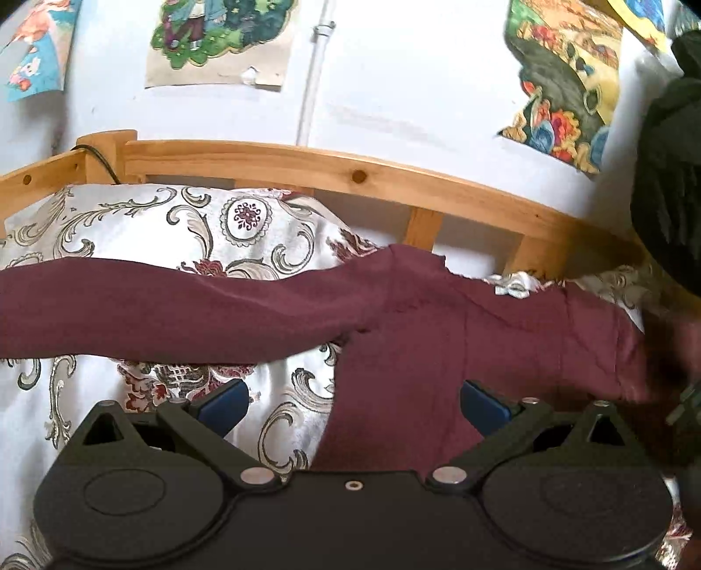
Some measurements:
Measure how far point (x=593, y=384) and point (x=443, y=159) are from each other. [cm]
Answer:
39.6 cm
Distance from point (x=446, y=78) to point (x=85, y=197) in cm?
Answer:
53.7 cm
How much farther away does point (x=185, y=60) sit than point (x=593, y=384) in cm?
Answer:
6.5 cm
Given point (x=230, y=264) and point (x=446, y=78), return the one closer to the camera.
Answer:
point (x=230, y=264)
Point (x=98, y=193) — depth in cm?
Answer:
29.7 cm
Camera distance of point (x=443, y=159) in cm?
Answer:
47.8 cm
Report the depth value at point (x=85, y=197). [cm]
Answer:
28.4 cm
